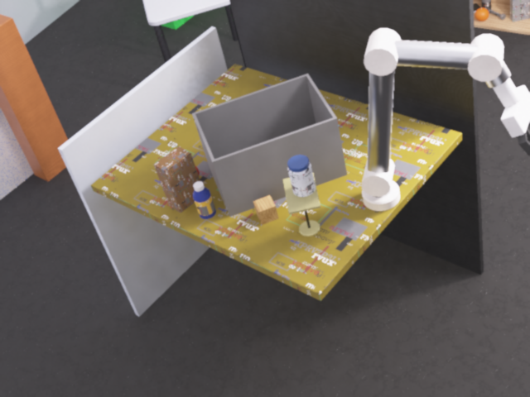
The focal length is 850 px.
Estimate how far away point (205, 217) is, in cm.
256.6
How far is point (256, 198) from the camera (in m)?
2.543
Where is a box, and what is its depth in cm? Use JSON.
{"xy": [177, 178], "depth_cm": 254.6}
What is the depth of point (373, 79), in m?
2.162
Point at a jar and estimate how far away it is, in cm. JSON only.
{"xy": [301, 175], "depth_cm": 227.8}
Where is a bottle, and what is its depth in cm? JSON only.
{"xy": [204, 201], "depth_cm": 252.4}
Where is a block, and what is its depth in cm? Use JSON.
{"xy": [266, 209], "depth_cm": 247.3}
